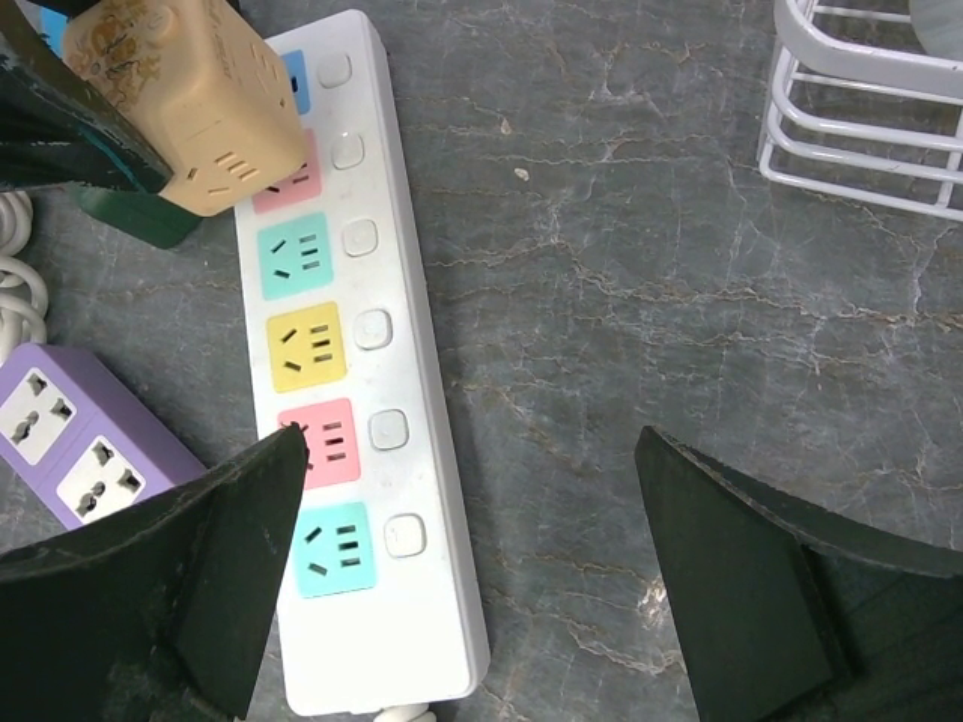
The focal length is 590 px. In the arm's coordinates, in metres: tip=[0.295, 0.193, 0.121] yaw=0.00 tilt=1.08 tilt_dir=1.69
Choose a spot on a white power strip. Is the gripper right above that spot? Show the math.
White power strip: at (379, 605)
Going straight down, the gripper lands at: (529, 460)
Gap right in the picture ≈ -0.055 m
Gap up in the picture ≈ -0.055 m
Picture right, in the arm's axes = (cos(yaw), sin(yaw)) = (cos(0.00), sin(0.00)) = (1.000, 0.000)
Picture up, in the arm's axes = (-sin(yaw), cos(yaw)) = (0.000, 1.000)
Move = gap right × picture right + gap up × picture up = -0.055 × (1.000, 0.000) + (-0.055) × (0.000, 1.000) = (-0.055, -0.055) m
Goal = tip + move = (0.295, 0.193) + (-0.055, -0.055) = (0.240, 0.138) m
Length of the move = √((-0.055)² + (-0.055)²) = 0.078 m
Lined up (within 0.02 m)? 0.078 ≥ 0.02, so no
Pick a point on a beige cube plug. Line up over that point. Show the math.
Beige cube plug: at (182, 66)
Going straight down, the gripper lands at: (529, 460)
Gap right in the picture ≈ -0.088 m
Gap up in the picture ≈ 0.118 m
Picture right, in the arm's axes = (cos(yaw), sin(yaw)) = (cos(0.00), sin(0.00)) = (1.000, 0.000)
Picture up, in the arm's axes = (-sin(yaw), cos(yaw)) = (0.000, 1.000)
Move = gap right × picture right + gap up × picture up = -0.088 × (1.000, 0.000) + 0.118 × (0.000, 1.000) = (-0.088, 0.118) m
Goal = tip + move = (0.295, 0.193) + (-0.088, 0.118) = (0.207, 0.311) m
Length of the move = √((-0.088)² + 0.118²) = 0.147 m
Lined up before moving (within 0.02 m)? 0.147 ≥ 0.02, so no
